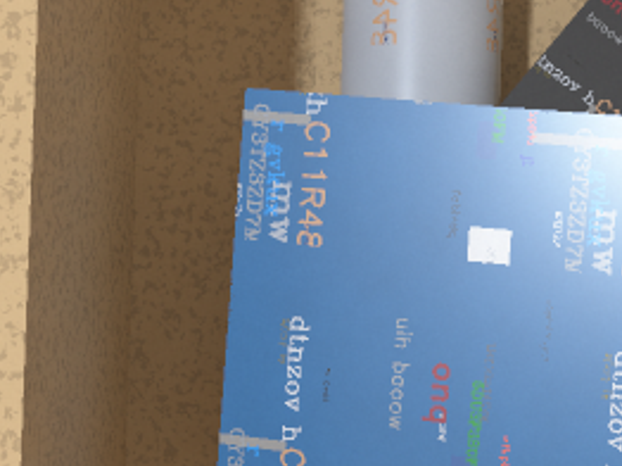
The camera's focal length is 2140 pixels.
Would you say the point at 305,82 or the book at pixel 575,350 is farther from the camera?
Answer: It's the point at 305,82.
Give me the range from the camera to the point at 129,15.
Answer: I'd estimate 81.3 cm.
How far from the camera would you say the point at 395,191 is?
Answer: I'd estimate 72.8 cm.
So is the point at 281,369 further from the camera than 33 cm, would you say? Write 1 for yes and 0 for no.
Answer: 1
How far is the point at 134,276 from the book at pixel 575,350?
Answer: I get 20.4 cm.
